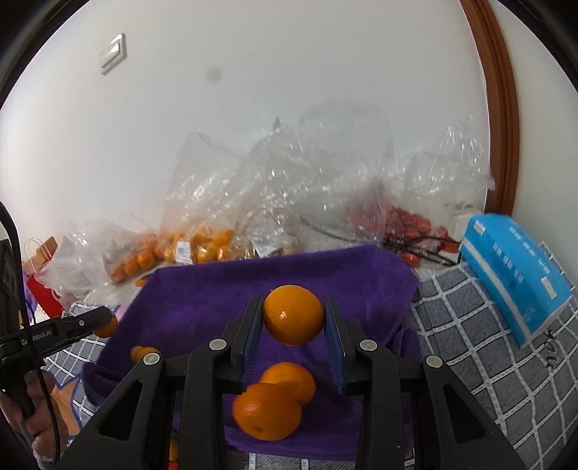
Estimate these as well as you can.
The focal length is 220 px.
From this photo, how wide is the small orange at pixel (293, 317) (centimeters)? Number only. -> 3.0
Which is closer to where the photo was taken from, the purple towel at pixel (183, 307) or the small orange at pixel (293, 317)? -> small orange
